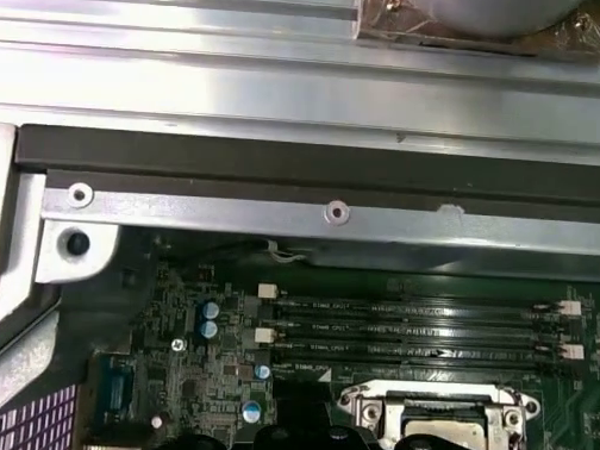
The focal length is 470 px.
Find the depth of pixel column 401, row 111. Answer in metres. 0.288 metres.
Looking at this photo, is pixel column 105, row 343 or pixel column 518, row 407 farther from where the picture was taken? Pixel column 518, row 407.
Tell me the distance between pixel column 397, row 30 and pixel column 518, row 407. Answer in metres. 0.220 metres.
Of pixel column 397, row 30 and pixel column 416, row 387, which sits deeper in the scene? Pixel column 397, row 30.
